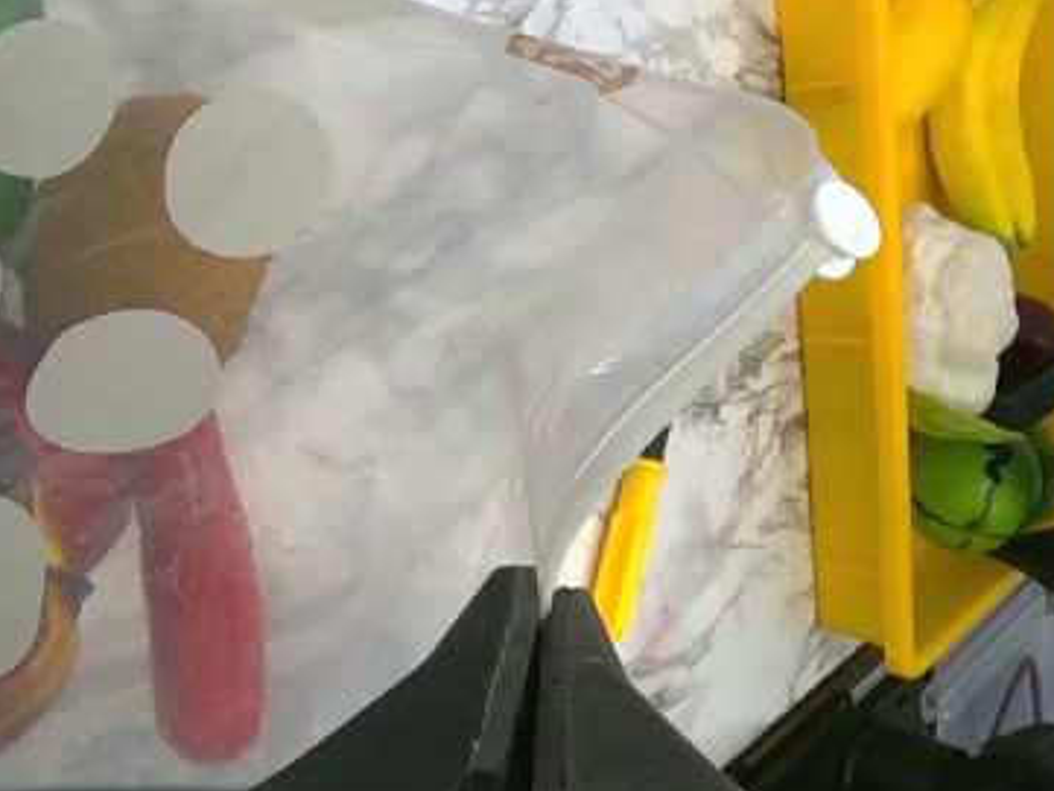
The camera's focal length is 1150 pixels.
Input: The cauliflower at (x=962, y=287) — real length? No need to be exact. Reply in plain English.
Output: Judging from the image, the cauliflower at (x=962, y=287) is about 10 centimetres long.
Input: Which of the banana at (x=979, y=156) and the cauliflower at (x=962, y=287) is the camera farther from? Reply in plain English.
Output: Of the banana at (x=979, y=156) and the cauliflower at (x=962, y=287), the camera is farther from the banana.
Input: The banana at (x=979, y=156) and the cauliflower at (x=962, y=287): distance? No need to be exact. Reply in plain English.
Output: Measured point to point, the banana at (x=979, y=156) and the cauliflower at (x=962, y=287) are 13 centimetres apart.
